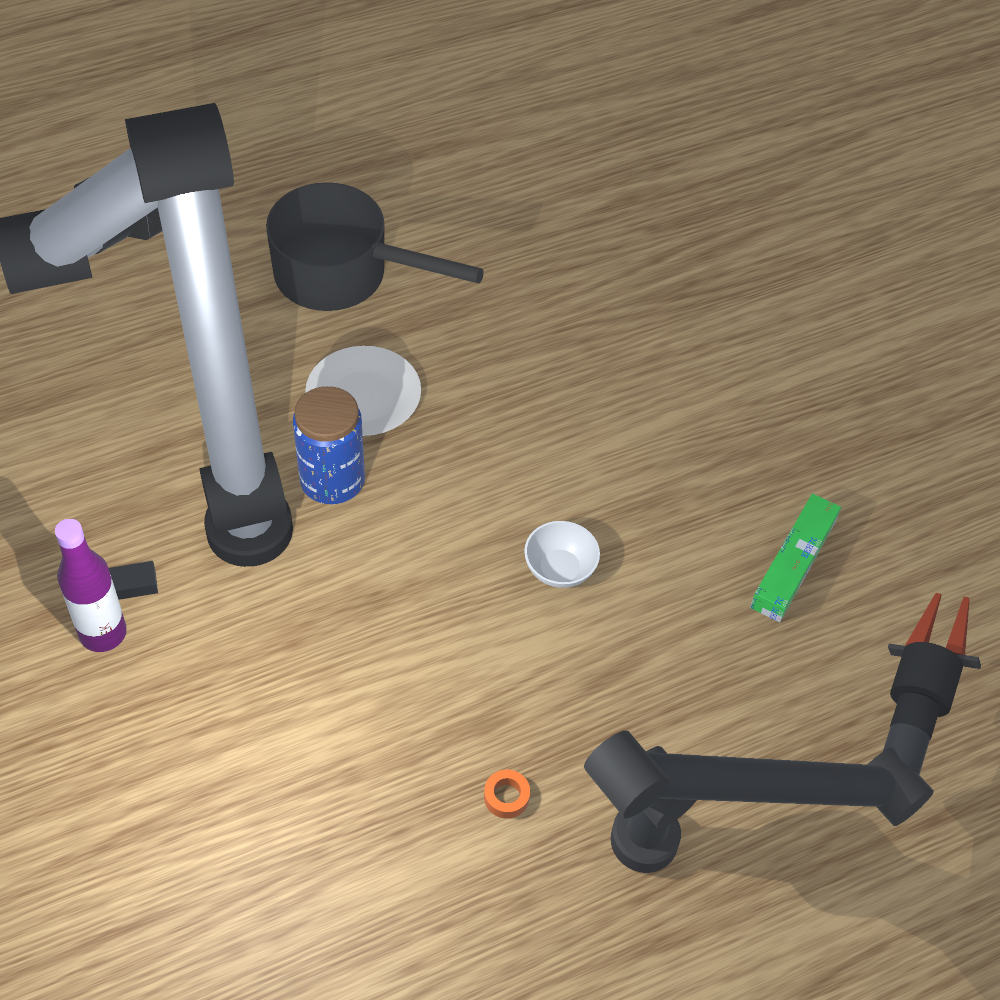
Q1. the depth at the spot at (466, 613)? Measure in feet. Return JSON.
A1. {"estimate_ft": 6.6}

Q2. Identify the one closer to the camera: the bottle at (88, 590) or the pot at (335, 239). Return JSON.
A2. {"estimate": "bottle"}

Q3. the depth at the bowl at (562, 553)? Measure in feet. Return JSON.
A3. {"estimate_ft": 6.8}

